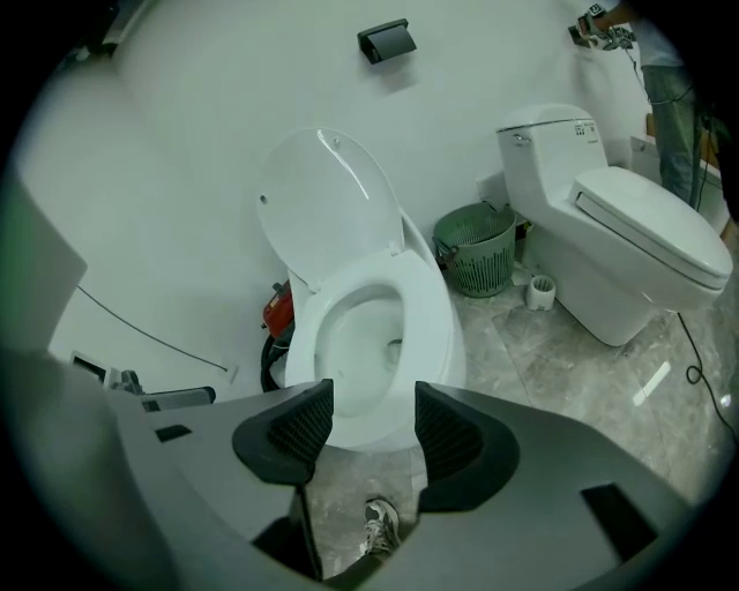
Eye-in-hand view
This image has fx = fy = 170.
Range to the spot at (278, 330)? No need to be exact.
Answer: 678 mm
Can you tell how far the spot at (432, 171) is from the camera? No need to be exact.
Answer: 632 mm
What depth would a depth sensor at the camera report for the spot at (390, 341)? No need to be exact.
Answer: 590 mm
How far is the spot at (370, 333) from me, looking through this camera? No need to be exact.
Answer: 549 mm
